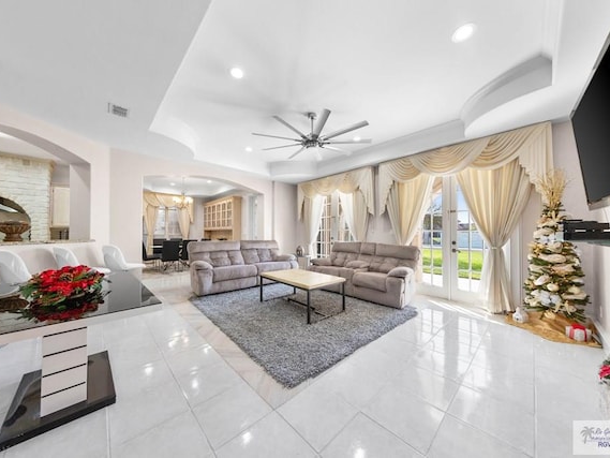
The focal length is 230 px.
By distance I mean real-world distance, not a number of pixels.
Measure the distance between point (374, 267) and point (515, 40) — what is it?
339cm

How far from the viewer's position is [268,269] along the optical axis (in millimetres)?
5014

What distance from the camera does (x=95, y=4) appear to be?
60.7 inches

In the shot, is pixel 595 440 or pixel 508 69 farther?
pixel 508 69

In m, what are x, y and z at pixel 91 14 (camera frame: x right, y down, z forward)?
(-1.44, -1.45, 1.62)

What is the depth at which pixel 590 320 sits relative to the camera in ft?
8.94

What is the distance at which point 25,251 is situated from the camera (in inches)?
123

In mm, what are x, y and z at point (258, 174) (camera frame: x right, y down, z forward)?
(-1190, -1421, 6142)

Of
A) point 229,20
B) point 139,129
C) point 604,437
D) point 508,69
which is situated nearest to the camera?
point 604,437

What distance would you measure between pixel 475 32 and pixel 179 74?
116 inches

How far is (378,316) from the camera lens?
3126 millimetres

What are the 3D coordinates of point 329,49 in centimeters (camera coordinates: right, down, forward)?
(24, -171, 223)

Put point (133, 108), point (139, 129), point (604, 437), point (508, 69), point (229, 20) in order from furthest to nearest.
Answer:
1. point (139, 129)
2. point (133, 108)
3. point (508, 69)
4. point (229, 20)
5. point (604, 437)

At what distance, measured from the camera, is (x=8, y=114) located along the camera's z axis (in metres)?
2.82

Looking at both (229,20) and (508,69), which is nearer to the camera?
(229,20)

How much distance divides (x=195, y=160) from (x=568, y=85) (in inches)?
222

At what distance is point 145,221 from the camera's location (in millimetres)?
8536

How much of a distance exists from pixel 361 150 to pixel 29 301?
16.7 feet

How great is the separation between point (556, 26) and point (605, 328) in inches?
117

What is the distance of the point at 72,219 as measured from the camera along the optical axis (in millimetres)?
4101

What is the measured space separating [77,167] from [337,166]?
486cm

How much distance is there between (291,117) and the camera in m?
3.58

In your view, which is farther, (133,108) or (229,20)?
(133,108)
